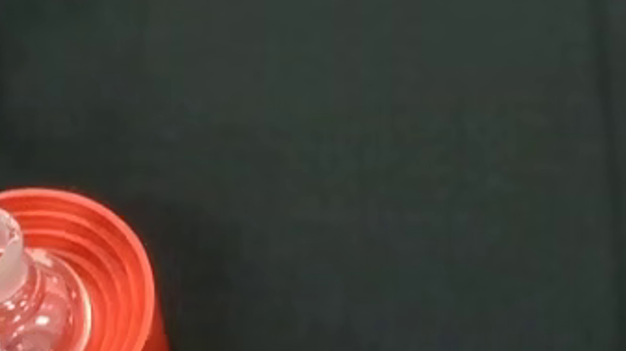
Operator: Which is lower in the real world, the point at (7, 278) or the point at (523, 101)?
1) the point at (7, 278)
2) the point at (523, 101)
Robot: 2) the point at (523, 101)
